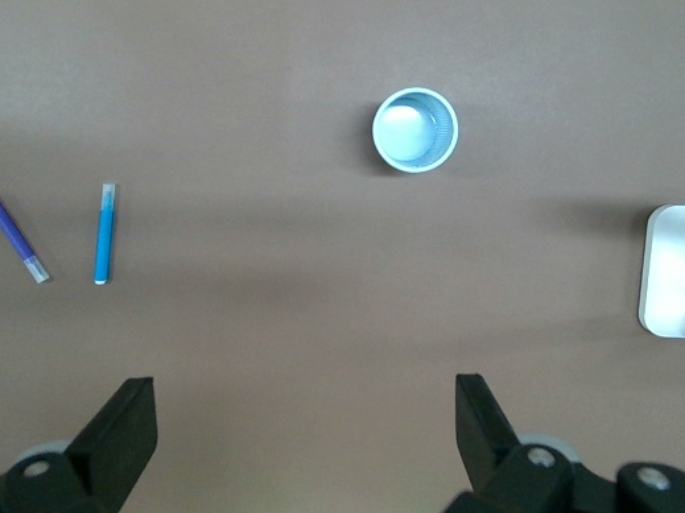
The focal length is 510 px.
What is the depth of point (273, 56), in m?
0.630
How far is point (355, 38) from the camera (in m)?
0.624
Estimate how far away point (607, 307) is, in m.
0.653
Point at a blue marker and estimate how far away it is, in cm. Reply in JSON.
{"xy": [108, 189], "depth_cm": 65.1}
